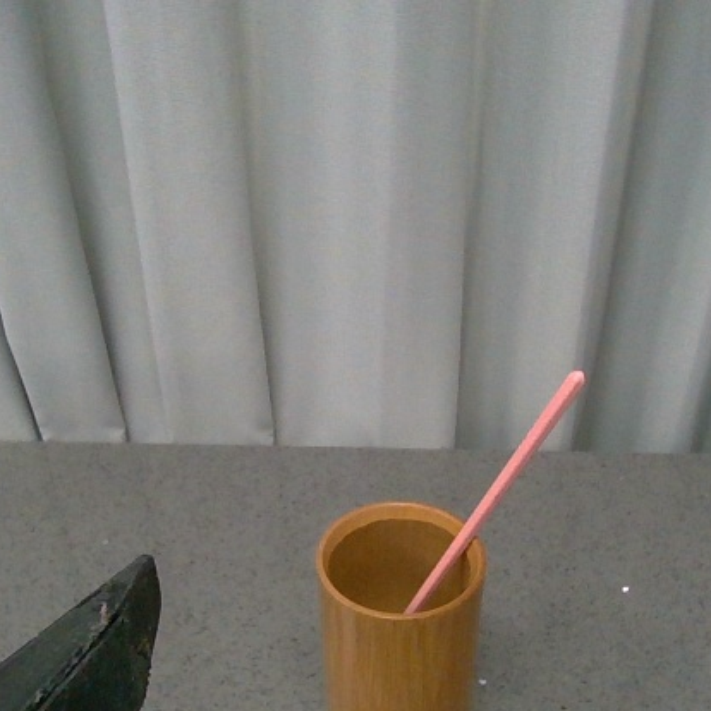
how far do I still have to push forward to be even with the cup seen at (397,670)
Approximately 137 mm
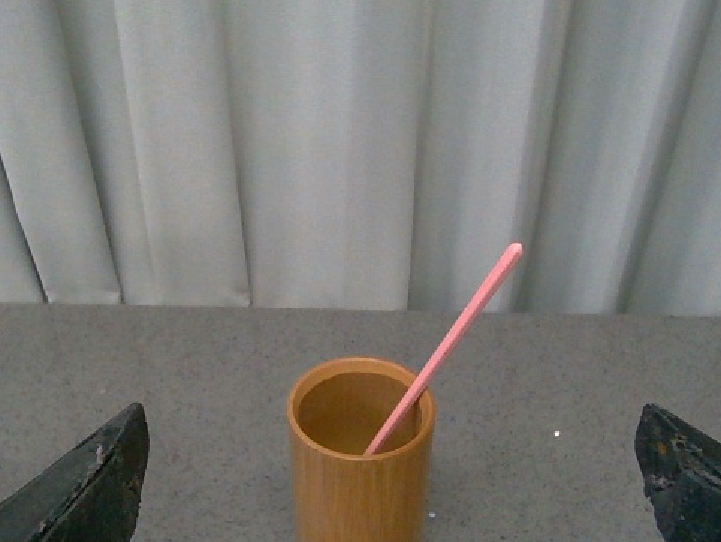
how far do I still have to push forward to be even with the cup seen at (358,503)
Approximately 136 mm
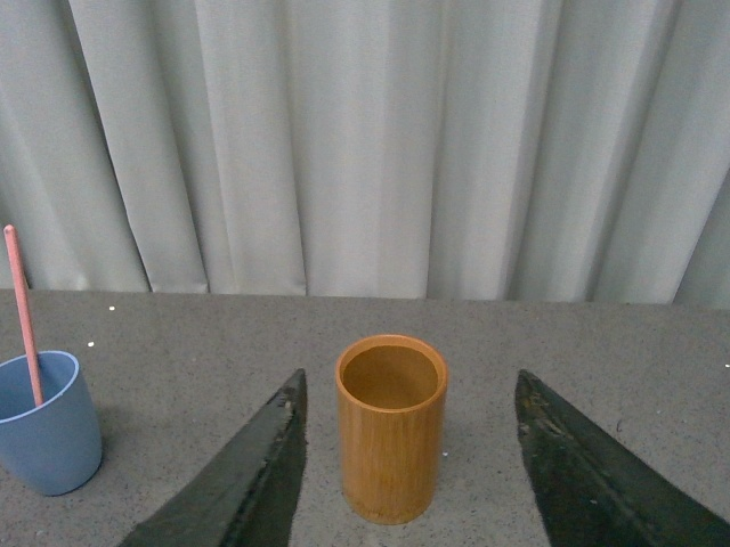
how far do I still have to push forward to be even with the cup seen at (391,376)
Approximately 206 mm
